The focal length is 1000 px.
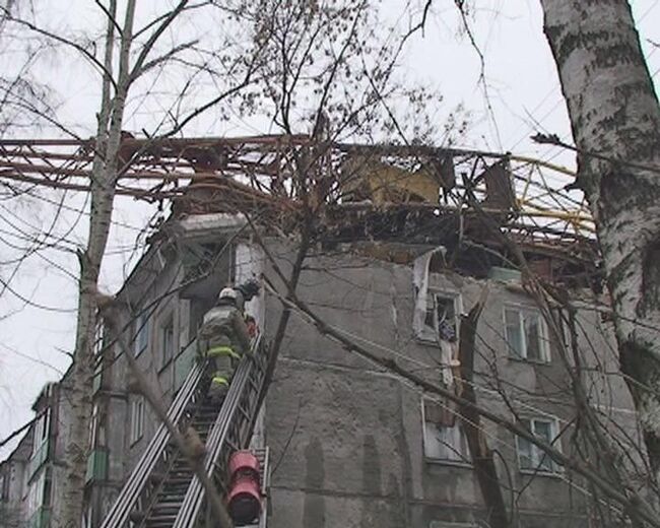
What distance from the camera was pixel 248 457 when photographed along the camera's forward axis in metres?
9.64

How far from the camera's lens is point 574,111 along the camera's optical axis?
291 centimetres

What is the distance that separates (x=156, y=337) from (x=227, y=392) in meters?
9.58

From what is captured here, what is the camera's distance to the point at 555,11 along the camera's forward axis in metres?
3.07

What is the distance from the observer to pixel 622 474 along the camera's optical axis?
475 cm

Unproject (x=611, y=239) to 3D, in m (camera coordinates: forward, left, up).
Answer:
(2.67, -0.75, 0.07)

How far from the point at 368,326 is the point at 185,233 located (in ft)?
12.2

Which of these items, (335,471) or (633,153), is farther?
(335,471)

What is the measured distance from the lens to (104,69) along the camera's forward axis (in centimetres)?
916

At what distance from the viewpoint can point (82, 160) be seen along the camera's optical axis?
56.7 feet

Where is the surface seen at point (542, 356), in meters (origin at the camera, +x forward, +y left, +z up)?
(18.92, -4.02, -1.76)

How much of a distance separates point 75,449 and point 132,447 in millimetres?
13290

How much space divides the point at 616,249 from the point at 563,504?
15959mm

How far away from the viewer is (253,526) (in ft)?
40.3

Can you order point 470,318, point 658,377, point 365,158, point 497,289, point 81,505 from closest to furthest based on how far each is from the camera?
point 658,377 < point 81,505 < point 470,318 < point 365,158 < point 497,289

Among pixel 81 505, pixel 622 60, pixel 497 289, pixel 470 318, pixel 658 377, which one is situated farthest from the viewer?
pixel 497 289

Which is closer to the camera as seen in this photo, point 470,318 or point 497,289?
point 470,318

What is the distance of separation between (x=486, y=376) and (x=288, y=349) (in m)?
10.3

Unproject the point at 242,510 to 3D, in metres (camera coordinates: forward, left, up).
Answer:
(9.15, 0.80, -2.25)

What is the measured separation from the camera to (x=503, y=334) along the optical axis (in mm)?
18797

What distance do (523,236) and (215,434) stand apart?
12.2 meters

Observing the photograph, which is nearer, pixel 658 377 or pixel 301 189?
pixel 658 377

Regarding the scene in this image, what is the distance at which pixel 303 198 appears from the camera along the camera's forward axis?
7.72m
